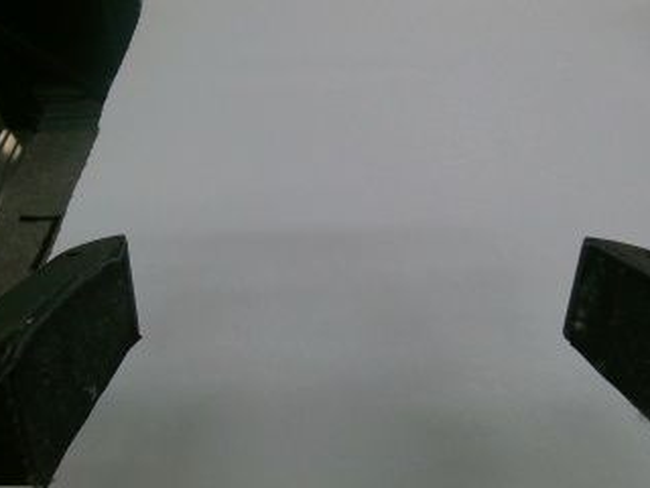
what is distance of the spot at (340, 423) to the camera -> roughly 6.1 inches
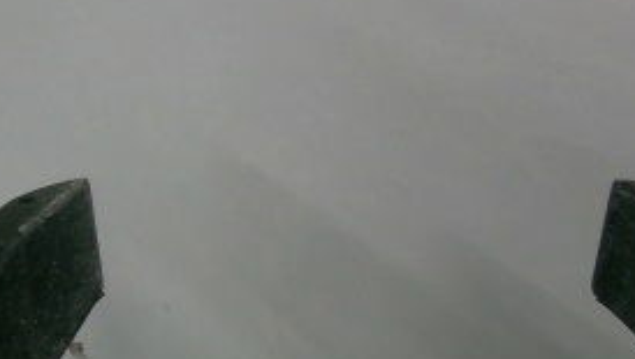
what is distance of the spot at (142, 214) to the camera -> roughly 5.4 inches
